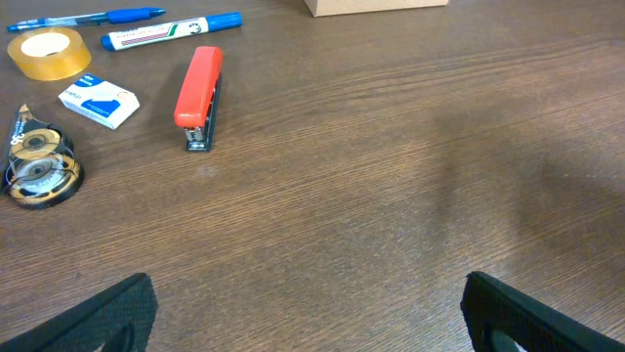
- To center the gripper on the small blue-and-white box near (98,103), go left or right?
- left
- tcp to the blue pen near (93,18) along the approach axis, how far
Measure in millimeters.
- 289 mm
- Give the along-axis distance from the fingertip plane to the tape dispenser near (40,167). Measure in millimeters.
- 122 mm
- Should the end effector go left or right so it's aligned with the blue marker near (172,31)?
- left
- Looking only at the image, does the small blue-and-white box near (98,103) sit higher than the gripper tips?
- yes
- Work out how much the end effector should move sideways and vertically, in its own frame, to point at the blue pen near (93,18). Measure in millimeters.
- left by 225 mm, up by 77 mm
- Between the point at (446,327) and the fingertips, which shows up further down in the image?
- the point at (446,327)
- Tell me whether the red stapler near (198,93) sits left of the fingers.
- yes
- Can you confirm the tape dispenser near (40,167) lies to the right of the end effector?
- no
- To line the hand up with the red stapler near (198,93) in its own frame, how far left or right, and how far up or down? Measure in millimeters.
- left by 83 mm, up by 25 mm
